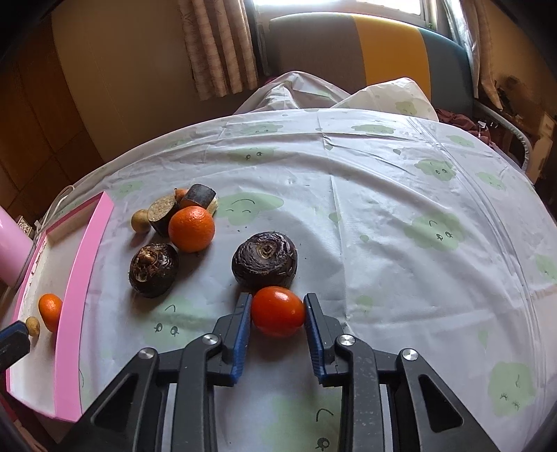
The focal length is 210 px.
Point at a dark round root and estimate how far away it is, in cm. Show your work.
Location: (265, 260)
Edge pixels: (231, 264), (297, 257)
Size in pixels = √((297 - 231)² + (264 - 257)²) = 66 px
Physical size ≈ 4.2 cm
Distance from the camera = focal length · physical size / size in pixels = 210 · 4.2 / 66 = 13.4 cm
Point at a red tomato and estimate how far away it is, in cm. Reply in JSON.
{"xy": [277, 311], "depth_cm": 10.5}
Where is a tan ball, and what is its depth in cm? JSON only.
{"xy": [140, 220], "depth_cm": 19.1}
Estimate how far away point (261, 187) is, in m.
0.22
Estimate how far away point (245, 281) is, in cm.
13.0
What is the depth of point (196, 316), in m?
0.14
